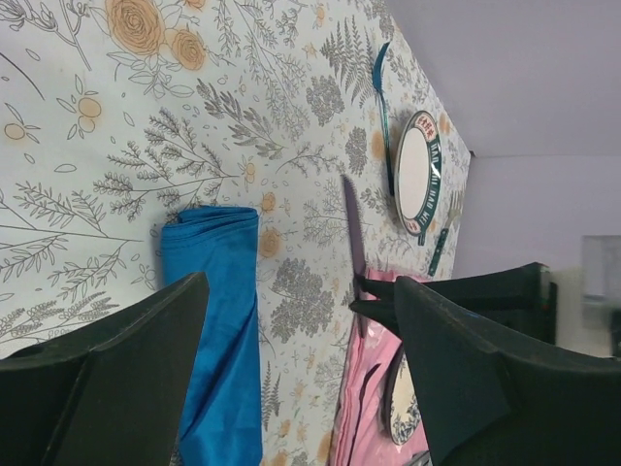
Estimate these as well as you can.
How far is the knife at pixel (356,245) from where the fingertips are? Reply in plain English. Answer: The distance separating the knife at pixel (356,245) from the fingertips is 0.365 m.
